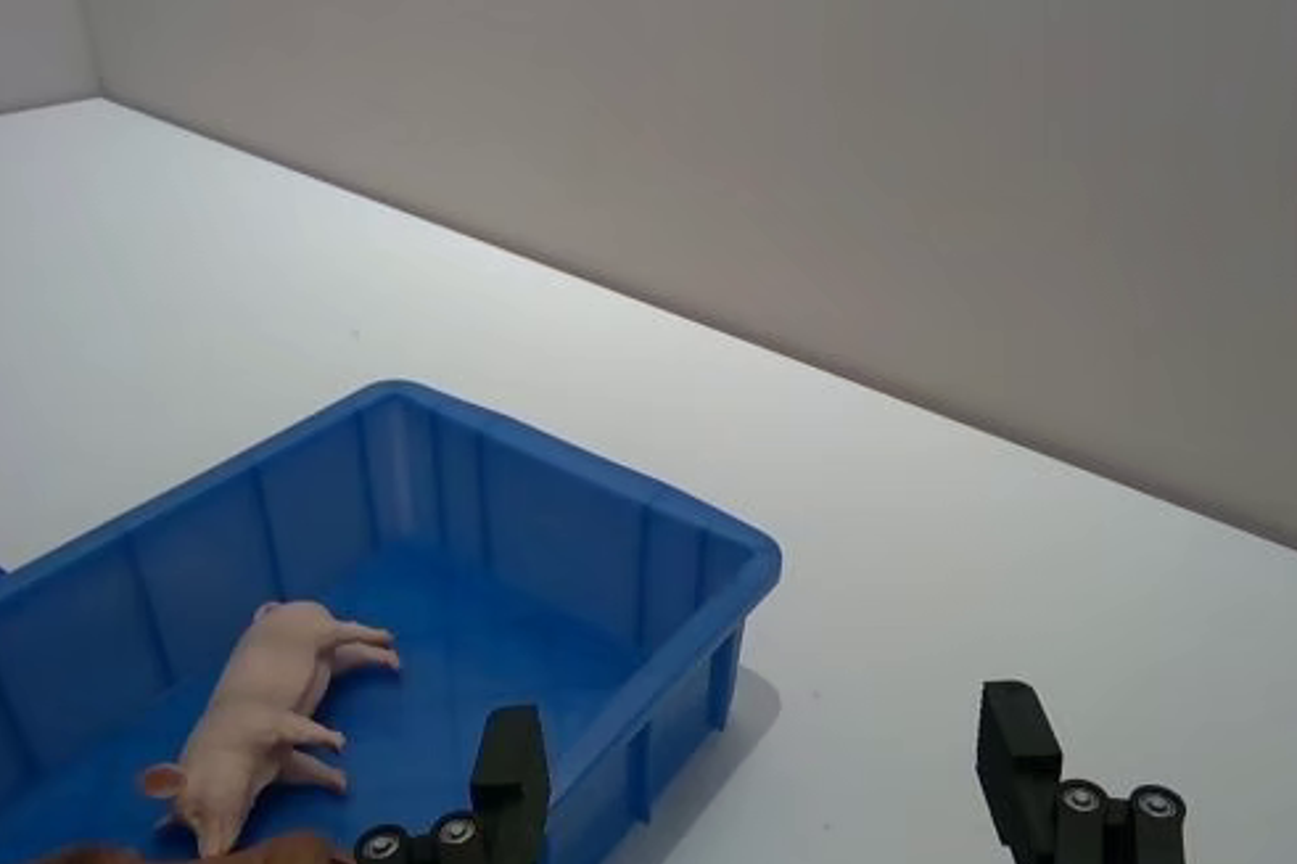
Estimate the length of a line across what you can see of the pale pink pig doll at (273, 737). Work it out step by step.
Real size ≈ 8.2 cm
Edge pixels: (199, 843), (354, 625)
Apparent size = √((354 − 199)² + (843 − 625)²) = 267 px
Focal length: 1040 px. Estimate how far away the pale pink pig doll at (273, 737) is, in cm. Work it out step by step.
Depth = focal length × real size ÷ apparent size = 1040 × 8.2 ÷ 267 = 31.9 cm
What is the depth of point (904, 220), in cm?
53.5
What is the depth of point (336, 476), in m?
0.387
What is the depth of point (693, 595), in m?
0.365
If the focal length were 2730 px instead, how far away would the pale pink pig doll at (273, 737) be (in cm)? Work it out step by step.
Depth = focal length × real size ÷ apparent size = 2730 × 8.2 ÷ 267 = 83.8 cm
